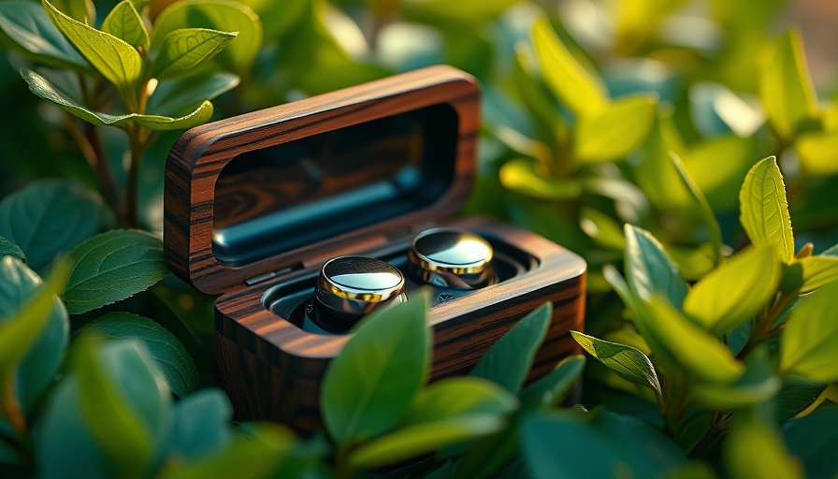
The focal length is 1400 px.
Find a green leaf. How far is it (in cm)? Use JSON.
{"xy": [107, 119], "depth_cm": 27.6}
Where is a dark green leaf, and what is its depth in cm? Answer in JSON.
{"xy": [376, 372], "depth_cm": 25.0}
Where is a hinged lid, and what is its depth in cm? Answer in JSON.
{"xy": [318, 176], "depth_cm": 31.9}
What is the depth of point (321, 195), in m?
0.321
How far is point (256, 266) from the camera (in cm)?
29.5
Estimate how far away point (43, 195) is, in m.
0.309
